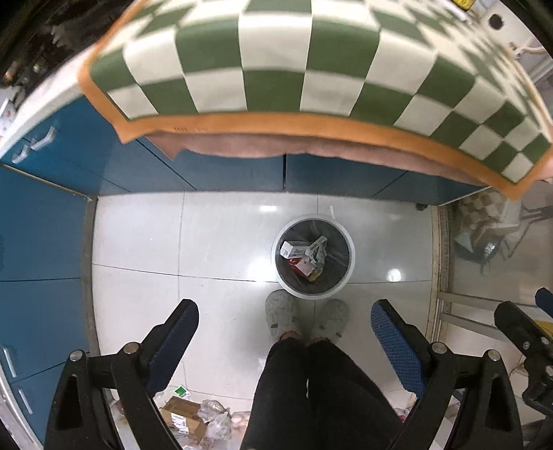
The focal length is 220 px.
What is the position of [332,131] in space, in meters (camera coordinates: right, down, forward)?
(0.088, -0.150, 0.327)

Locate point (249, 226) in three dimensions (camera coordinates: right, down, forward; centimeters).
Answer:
(-11.6, 0.4, 93.4)

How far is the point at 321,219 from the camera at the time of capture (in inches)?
26.41

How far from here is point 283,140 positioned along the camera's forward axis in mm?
376

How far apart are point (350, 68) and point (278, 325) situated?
0.835m

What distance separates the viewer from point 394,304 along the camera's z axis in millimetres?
883

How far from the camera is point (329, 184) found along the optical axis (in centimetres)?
77.5

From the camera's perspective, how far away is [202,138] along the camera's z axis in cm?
38.4

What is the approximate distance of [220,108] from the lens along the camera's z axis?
0.957ft

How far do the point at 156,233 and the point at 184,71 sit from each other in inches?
34.67

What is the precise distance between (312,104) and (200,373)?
3.680 ft

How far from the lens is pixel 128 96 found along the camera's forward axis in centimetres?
24.1

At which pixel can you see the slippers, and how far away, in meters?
(282, 314), 0.817 meters

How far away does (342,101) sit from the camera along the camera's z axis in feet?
0.885

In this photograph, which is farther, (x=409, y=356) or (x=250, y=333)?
(x=250, y=333)

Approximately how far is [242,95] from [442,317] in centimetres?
121.7

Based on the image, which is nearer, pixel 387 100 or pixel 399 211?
pixel 387 100

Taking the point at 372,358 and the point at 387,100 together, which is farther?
the point at 372,358
